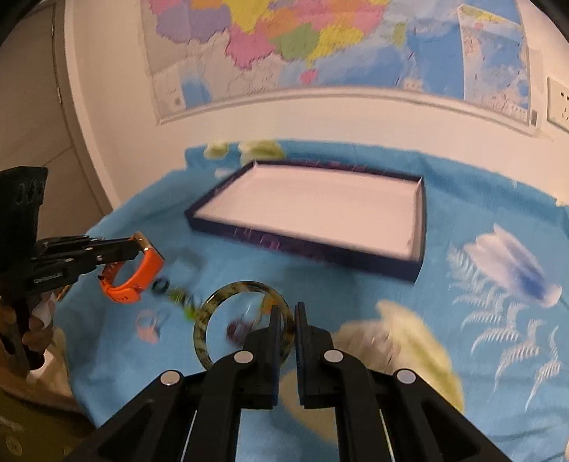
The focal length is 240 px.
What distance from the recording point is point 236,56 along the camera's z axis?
1.308 feet

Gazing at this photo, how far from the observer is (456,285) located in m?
0.180

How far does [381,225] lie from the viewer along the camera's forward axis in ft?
0.881

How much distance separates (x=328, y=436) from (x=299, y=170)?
1.221 ft

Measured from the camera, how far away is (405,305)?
176 mm

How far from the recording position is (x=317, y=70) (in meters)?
0.355

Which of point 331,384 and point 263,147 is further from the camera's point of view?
point 263,147

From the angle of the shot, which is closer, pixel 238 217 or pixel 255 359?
pixel 255 359

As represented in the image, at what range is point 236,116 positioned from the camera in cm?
49.6

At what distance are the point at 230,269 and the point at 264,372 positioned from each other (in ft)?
0.615

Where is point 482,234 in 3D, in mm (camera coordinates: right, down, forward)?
(256, -4, 226)

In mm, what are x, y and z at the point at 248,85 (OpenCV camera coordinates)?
(-76, -315, 433)

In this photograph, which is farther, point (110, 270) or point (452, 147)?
point (452, 147)

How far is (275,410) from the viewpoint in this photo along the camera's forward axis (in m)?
0.125

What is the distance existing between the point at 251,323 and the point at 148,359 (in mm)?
105

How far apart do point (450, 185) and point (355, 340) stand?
324 mm

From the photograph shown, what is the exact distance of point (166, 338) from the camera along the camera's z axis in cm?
18.1
